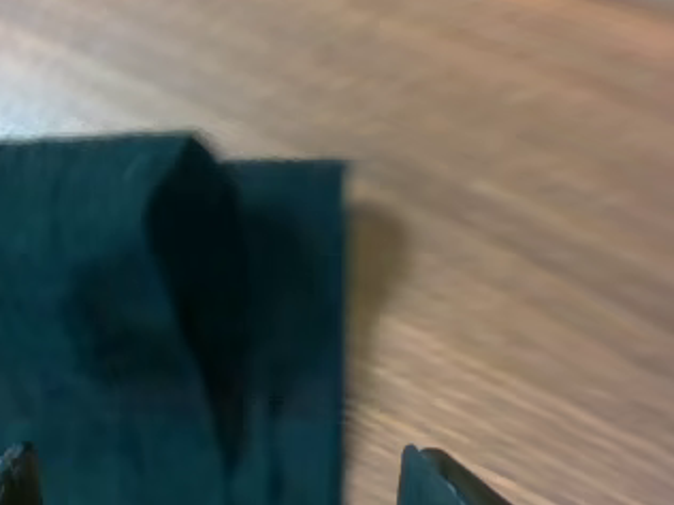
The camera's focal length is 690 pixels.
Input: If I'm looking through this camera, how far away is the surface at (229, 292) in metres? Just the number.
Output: 0.205
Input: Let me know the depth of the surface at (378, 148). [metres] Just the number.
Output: 0.238
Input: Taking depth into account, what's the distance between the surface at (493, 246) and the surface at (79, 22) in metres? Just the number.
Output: 0.179
